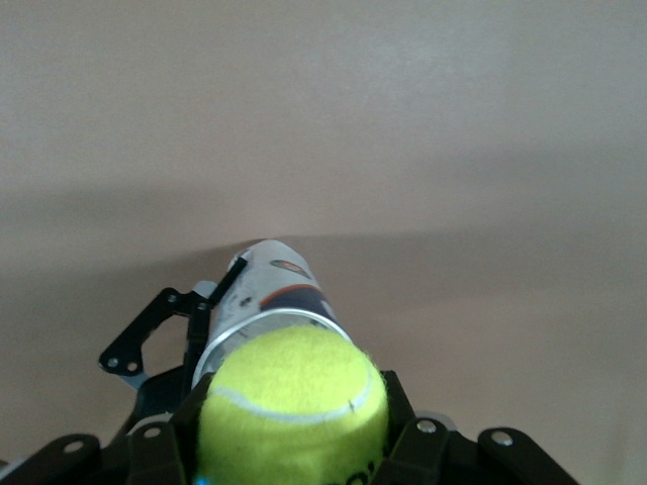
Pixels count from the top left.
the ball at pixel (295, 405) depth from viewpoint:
10.7 cm
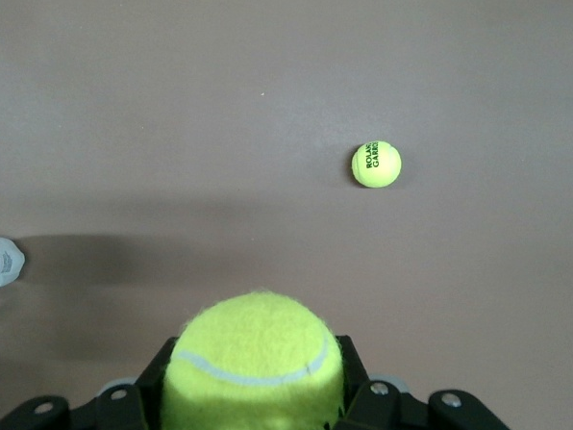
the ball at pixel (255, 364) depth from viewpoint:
11.0 cm
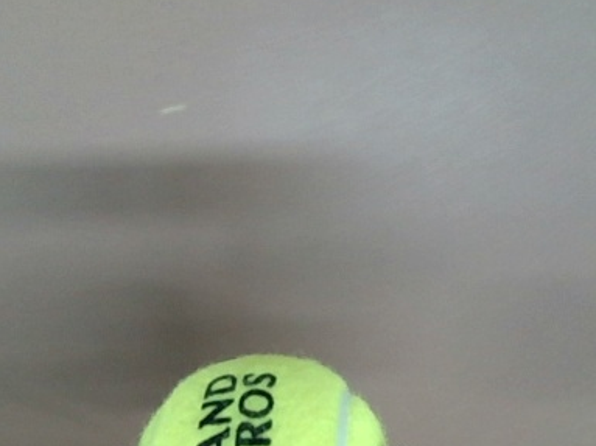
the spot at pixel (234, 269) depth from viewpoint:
31.1 cm
